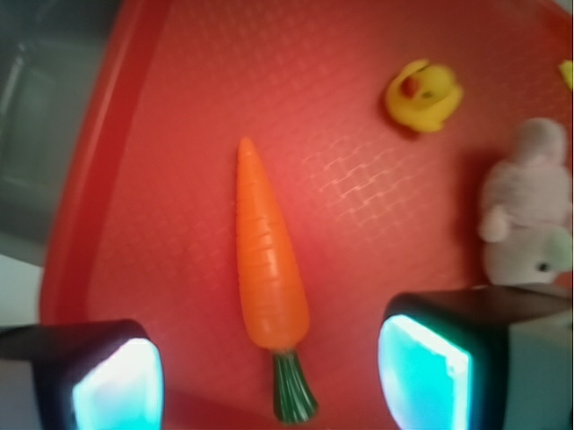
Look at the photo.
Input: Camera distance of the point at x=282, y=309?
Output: around 4.7 inches
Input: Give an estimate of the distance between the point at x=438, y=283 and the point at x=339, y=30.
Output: around 5.4 inches
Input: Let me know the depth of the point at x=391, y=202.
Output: around 5.7 inches
